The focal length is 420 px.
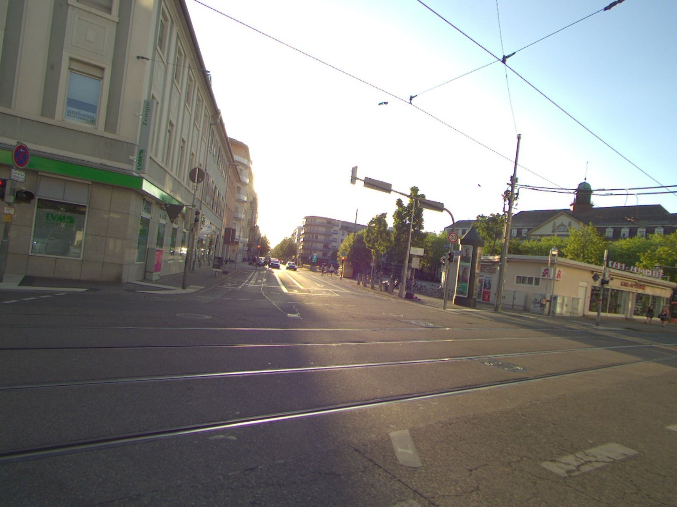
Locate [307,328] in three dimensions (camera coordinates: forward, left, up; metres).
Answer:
(10.16, 0.76, -1.77)

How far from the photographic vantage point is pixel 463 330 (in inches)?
550

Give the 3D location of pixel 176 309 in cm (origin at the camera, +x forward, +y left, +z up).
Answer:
(1092, 429, -143)

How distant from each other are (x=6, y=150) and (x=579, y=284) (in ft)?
115

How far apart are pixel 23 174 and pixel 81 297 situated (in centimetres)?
497

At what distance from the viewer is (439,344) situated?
10263 millimetres

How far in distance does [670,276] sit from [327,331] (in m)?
52.9

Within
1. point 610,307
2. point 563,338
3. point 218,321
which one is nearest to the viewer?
point 218,321

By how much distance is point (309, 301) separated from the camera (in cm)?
1863

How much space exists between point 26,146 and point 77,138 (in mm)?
1437

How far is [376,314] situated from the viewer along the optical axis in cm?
1573

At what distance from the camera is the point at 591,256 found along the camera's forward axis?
47696 millimetres

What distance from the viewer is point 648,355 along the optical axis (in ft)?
43.8

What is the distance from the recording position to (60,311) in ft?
28.2

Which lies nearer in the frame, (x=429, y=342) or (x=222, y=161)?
(x=429, y=342)

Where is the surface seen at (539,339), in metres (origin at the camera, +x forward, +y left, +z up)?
(13.98, -6.69, -2.78)

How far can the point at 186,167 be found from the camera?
23.5m

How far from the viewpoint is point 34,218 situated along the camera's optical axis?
13197 millimetres

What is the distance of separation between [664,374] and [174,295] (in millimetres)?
14282

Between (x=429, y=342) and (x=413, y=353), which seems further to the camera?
(x=429, y=342)

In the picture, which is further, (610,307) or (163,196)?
(610,307)

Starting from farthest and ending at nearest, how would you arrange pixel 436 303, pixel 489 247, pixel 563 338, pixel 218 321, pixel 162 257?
pixel 489 247 → pixel 436 303 → pixel 162 257 → pixel 563 338 → pixel 218 321

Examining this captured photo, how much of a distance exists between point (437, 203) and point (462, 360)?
1610 cm
